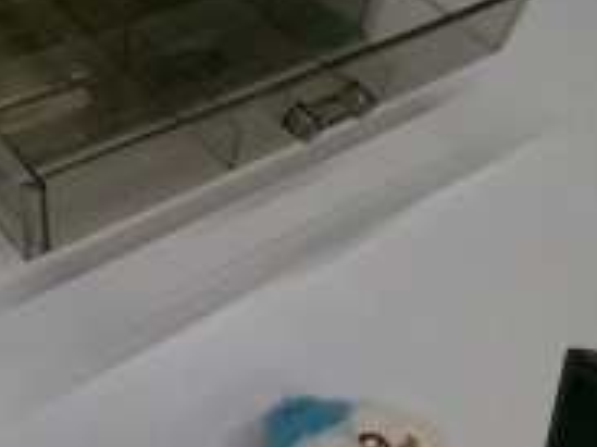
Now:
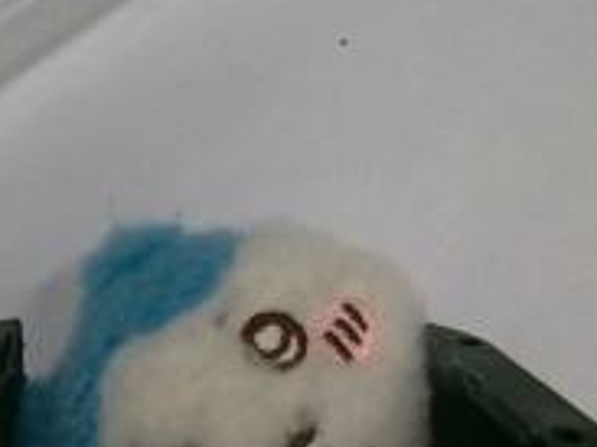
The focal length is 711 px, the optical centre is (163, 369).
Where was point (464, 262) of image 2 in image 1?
[465, 429]
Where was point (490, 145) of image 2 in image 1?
[475, 369]
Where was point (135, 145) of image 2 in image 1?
[269, 355]
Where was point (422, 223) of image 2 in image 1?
[438, 407]
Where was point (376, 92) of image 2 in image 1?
[406, 338]
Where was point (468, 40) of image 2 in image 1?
[457, 315]
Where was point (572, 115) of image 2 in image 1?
[523, 357]
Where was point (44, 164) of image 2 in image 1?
[218, 361]
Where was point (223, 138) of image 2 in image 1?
[319, 355]
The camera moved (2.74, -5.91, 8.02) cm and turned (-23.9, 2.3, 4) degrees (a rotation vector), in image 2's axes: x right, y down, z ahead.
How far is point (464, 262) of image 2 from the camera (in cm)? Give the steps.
Same point in image 1: (465, 429)
Lens distortion: small
Corrected for the turn = (465, 429) rotated by (23.9, -2.3, -4) degrees = (441, 103)
Shift in y = 103 − 262 = -159 px
Pixels from centre = 103 − 369 = -266 px
Depth = (focal length × move down − pixels from centre × move ahead) ÷ shift = (711 × (-5.91) − (-266) × 8.02) ÷ (-159) = (-4202.01 − (-2133.32)) ÷ (-159) = -2068.69 ÷ (-159) = 13.0 cm
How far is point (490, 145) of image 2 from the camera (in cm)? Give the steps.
Same point in image 1: (475, 369)
Lens distortion: small
Corrected for the turn = (475, 369) rotated by (23.9, -2.3, -4) degrees = (458, 33)
Shift in y = 33 − 145 = -112 px
Pixels from centre = 33 − 369 = -336 px
Depth = (focal length × move down − pixels from centre × move ahead) ÷ shift = (711 × (-5.91) − (-336) × 8.02) ÷ (-112) = (-4202.01 − (-2694.72)) ÷ (-112) = -1507.29 ÷ (-112) = 13.5 cm
